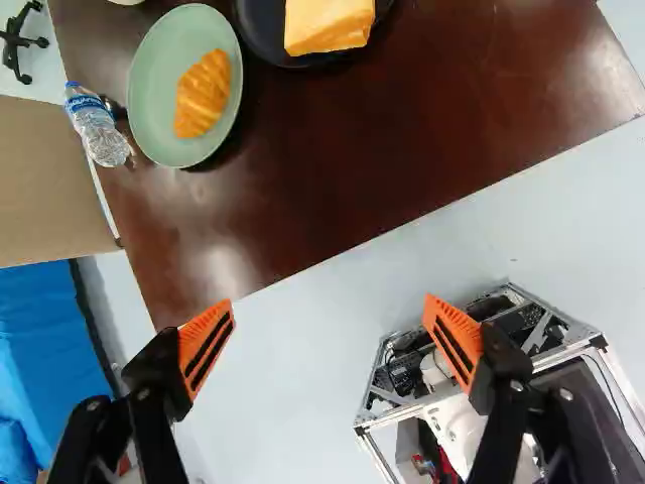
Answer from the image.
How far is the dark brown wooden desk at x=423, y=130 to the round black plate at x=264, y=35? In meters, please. 0.267 meters
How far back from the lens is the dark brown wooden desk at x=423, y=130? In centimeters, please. 29.5 centimeters
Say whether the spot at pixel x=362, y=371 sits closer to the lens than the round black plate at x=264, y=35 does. no
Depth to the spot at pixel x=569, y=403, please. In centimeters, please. 9.4 centimeters
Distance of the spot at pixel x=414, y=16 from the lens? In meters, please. 0.284 meters
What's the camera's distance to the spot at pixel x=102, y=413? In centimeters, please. 9.7 centimeters
